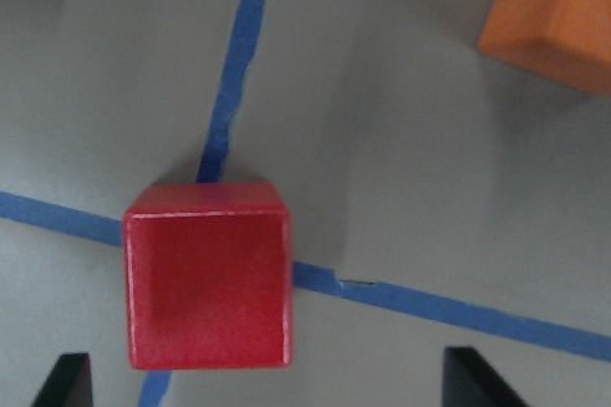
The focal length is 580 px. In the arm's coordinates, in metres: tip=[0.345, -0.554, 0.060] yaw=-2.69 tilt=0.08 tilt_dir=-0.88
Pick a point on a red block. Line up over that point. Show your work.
Red block: at (208, 253)
Going straight down, the gripper lands at: (260, 347)
Error right in the image ≈ -0.015 m
Error up in the image ≈ 0.028 m
Image right, in the arm's axes = (cos(yaw), sin(yaw)) = (cos(-2.69), sin(-2.69)) = (-0.900, -0.436)
Image up, in the arm's axes = (-sin(yaw), cos(yaw)) = (0.436, -0.900)
Move = error right × image right + error up × image up = -0.015 × (-0.900, -0.436) + 0.028 × (0.436, -0.900) = (0.026, -0.019) m
Goal = tip + move = (0.345, -0.554) + (0.026, -0.019) = (0.371, -0.573) m
Length of the move = √(0.026² + (-0.019)²) = 0.032 m
Already lined up (within 0.02 m)? 0.032 ≥ 0.02, so no
